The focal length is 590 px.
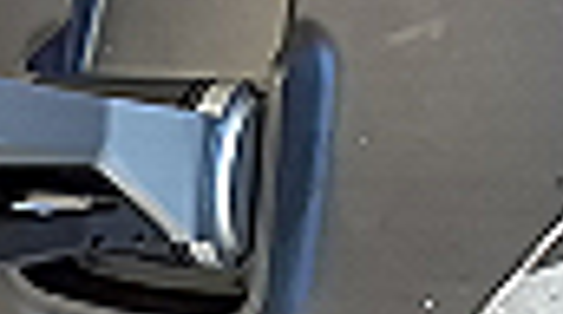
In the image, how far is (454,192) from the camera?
37.7 cm

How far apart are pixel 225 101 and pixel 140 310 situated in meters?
0.165

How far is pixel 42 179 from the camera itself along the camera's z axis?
1.052 feet

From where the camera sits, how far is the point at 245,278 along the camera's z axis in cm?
42.6

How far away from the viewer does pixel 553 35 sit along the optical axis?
38.1 centimetres

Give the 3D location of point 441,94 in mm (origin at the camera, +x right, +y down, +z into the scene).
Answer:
(102, -39, 390)

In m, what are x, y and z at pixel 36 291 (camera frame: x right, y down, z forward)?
(-0.186, 0.102, 0.433)

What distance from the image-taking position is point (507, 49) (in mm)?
386

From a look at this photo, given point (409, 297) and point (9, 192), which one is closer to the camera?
point (9, 192)

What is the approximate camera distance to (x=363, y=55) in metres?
0.405

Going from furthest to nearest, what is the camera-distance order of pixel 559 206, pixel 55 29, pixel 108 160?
1. pixel 55 29
2. pixel 559 206
3. pixel 108 160

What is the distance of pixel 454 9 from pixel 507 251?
15.8cm

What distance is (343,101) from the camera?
1.319ft

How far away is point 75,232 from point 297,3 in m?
0.228

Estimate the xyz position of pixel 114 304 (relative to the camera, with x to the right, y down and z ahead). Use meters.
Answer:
(-0.122, 0.108, 0.421)

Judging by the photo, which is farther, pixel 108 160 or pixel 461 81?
pixel 461 81

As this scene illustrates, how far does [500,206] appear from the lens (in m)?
0.370

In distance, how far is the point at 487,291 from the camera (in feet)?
1.193

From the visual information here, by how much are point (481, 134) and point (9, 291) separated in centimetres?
38.4

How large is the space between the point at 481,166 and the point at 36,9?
1.227ft

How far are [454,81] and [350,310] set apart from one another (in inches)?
6.37

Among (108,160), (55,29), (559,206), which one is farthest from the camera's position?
(55,29)

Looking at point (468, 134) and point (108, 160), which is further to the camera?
point (468, 134)
